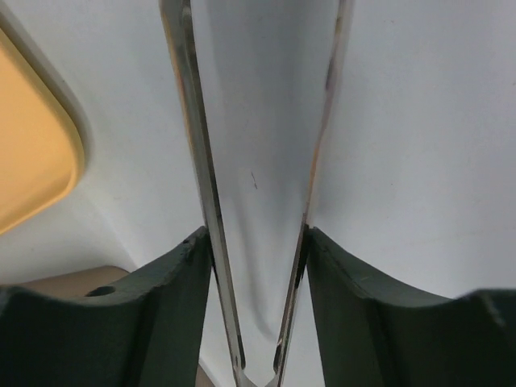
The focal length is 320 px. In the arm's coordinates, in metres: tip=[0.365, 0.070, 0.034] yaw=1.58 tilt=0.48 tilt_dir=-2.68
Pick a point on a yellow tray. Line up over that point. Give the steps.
Yellow tray: pixel (42, 155)
Spot straight below the gripper: (266, 213)
Gap right in the image ≈ -0.124 m
Gap up in the image ≈ 0.026 m
Image right, in the arm's axes = (cos(yaw), sin(yaw)) = (cos(1.58), sin(1.58)) = (-0.009, 1.000)
Image up, in the arm's axes = (-sin(yaw), cos(yaw)) = (-1.000, -0.009)
Move = gap right × image right + gap up × image up = -0.124 × (-0.009, 1.000) + 0.026 × (-1.000, -0.009) = (-0.025, -0.124) m
Goal = tip + move = (0.365, 0.070) + (-0.025, -0.124) = (0.340, -0.054) m
Length of the move = √((-0.025)² + (-0.124)²) = 0.126 m
Lined up before the move (within 0.02 m)? 0.126 ≥ 0.02, so no
